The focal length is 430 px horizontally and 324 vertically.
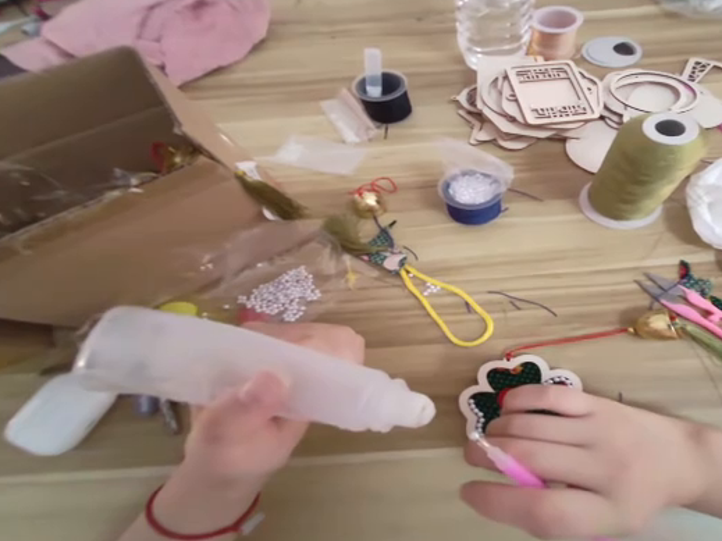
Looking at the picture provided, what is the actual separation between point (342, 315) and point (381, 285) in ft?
0.129

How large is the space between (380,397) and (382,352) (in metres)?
0.160

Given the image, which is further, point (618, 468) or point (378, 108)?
point (378, 108)

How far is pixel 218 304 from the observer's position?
367 mm

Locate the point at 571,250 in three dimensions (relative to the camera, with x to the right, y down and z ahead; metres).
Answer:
(0.158, -0.019, 0.302)

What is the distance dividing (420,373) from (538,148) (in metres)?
0.255

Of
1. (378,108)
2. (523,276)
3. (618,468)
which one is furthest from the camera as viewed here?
(378,108)

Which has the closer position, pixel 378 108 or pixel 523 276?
pixel 523 276

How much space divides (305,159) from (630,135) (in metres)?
0.277

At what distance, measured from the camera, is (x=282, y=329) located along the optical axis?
0.205 meters

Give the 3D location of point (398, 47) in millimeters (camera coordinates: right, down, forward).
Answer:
(37, -311, 432)

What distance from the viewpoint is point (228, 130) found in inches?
17.14

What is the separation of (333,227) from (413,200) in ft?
0.233

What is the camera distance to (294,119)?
42.2 centimetres

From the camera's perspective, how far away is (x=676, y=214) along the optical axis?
0.936 ft

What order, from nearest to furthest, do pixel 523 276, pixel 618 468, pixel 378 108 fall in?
1. pixel 618 468
2. pixel 523 276
3. pixel 378 108

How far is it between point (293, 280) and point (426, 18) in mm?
400

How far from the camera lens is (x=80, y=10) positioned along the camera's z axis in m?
0.469

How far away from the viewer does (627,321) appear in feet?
0.893

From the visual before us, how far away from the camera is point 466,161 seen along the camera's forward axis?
0.277 metres

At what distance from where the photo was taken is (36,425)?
34.8 cm

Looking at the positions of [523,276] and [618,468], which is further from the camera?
[523,276]

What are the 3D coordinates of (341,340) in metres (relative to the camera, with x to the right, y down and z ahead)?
(-0.007, 0.039, 0.198)
